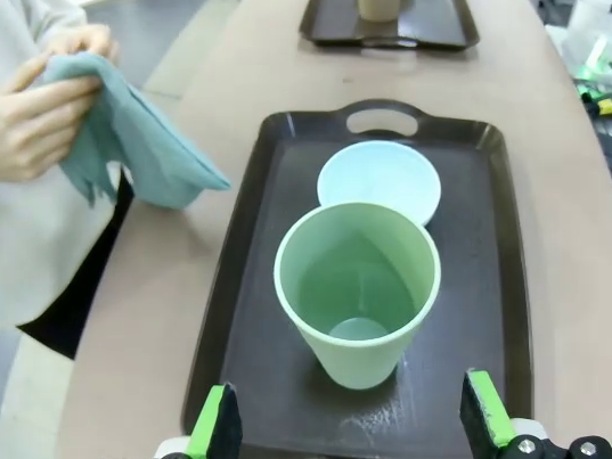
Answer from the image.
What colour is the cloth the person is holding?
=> The cloth is teal.
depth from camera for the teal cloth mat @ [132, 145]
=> 14.2 inches
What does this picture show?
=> A gripper reaches over a dark tray holding a cup and a bowl, while a person beside the table handles a cloth.
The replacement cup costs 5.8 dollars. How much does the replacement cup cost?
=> 5.8 dollars
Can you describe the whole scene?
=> A dark tray with a cup and a bowl on it sits on a long, light-coloured table, with gripper fingers at the near edge of the view. A person stands on the left with a cloth in their hands. Another dark tray with a cup on it is further along the table.
